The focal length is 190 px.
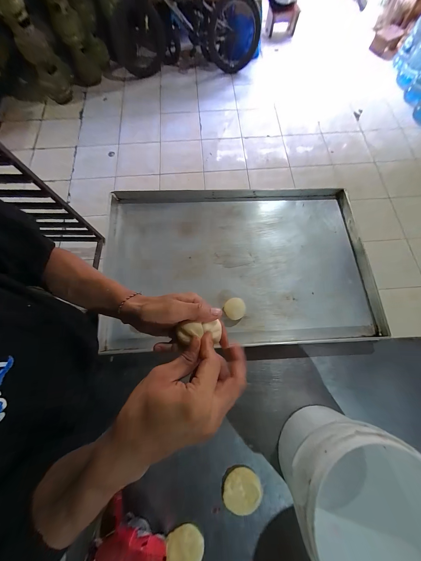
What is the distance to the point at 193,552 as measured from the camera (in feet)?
1.198

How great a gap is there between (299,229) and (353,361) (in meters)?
0.382

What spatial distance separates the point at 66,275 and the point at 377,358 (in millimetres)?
705

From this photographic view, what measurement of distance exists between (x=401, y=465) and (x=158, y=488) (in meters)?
0.472

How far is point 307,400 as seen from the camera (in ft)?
1.467

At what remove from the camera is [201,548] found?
369 mm

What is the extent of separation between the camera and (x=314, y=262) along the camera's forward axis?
53.9cm

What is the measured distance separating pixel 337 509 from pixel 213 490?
10.23 inches

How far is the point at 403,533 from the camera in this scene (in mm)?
318

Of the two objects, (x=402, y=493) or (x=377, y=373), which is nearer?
(x=402, y=493)

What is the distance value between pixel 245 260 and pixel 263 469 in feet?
1.609

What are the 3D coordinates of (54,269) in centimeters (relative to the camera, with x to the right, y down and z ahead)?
(-24.3, -1.8, 29.1)

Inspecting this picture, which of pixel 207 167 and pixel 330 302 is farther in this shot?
pixel 207 167

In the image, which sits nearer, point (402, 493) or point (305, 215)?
point (402, 493)

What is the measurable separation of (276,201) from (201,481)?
74.6 cm

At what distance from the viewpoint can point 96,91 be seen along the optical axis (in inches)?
75.58

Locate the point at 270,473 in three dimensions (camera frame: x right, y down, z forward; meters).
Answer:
(0.132, 0.422, 0.409)

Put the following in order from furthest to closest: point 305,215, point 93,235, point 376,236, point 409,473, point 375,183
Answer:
point 376,236 → point 375,183 → point 93,235 → point 305,215 → point 409,473

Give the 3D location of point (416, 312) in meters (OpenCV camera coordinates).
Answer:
(1.523, 0.239, 1.385)

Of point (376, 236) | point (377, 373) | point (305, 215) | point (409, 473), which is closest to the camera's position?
point (409, 473)

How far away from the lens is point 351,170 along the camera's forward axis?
5.600ft

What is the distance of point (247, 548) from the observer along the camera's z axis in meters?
0.377

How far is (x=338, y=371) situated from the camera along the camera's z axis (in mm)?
468
